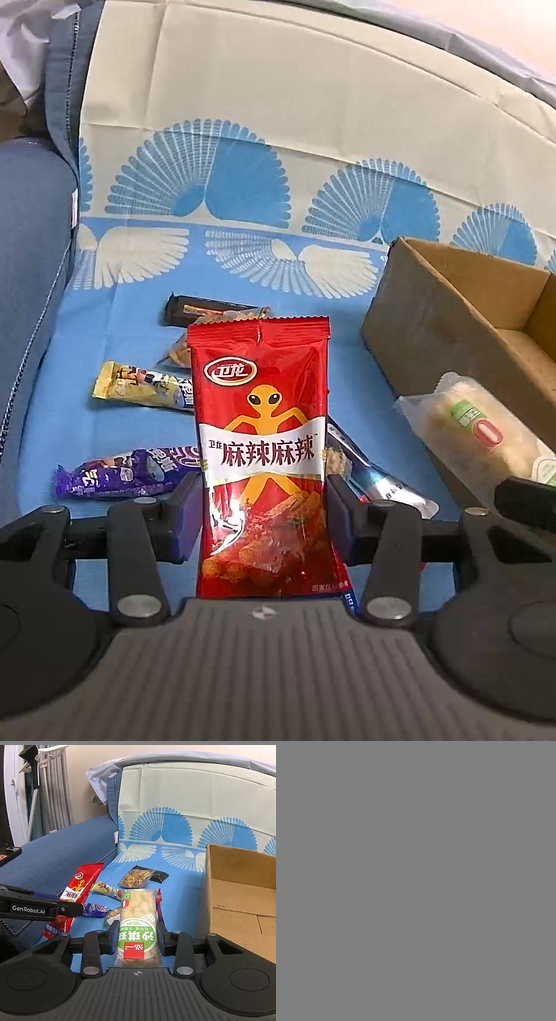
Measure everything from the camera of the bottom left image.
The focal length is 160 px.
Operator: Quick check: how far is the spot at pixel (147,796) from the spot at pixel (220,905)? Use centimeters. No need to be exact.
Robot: 54 cm
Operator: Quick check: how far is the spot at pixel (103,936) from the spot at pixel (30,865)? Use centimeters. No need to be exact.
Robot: 31 cm
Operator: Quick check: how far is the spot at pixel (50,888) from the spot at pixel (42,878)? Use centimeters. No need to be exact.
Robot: 4 cm
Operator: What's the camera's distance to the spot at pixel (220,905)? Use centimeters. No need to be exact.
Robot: 32 cm
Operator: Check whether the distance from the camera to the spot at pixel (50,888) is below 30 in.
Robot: yes
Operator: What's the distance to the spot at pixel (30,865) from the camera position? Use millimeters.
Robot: 302 mm
